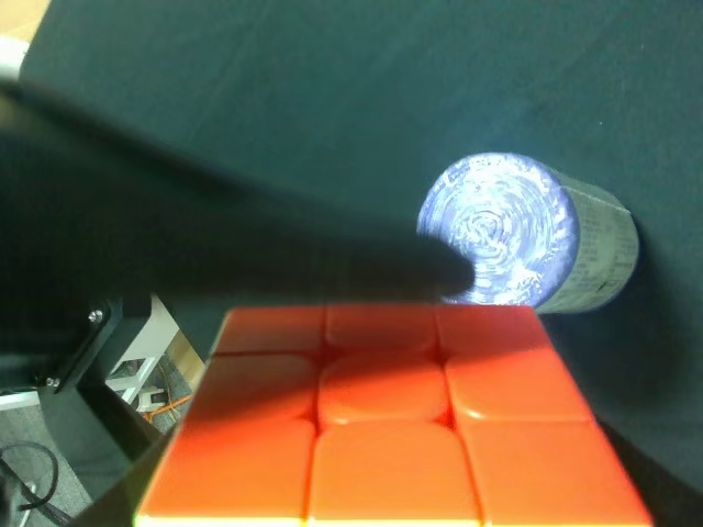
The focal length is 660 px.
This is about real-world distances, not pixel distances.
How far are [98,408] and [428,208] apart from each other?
359 mm

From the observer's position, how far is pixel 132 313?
0.490 meters

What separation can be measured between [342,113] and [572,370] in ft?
0.689

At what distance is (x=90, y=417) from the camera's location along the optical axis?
510 mm

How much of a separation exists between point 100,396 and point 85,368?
0.097ft

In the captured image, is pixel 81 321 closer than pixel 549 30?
No

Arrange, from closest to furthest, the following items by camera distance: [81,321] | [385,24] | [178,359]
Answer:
[385,24]
[81,321]
[178,359]

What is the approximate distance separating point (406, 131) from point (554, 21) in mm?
99

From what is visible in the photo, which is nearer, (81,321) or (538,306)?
(538,306)

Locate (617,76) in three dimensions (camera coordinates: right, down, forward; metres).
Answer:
(0.135, -0.096, 0.335)

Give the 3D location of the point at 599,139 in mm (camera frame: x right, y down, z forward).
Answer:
(127, -65, 339)

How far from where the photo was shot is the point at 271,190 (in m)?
0.456

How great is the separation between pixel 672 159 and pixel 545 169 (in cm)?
11.7

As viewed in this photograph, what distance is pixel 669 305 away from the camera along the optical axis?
0.320 metres

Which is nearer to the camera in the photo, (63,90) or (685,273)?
(685,273)

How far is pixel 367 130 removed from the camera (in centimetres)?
41.5

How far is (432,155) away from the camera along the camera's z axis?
15.33 inches

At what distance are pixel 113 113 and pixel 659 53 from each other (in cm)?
41.5

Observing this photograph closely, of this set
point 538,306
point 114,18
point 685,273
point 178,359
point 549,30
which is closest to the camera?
point 538,306

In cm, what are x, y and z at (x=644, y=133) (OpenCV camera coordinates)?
(14.4, -6.6, 32.7)

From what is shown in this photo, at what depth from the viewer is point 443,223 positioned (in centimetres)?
25.9

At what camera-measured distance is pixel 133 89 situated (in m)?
0.539

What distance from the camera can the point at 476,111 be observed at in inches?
14.77
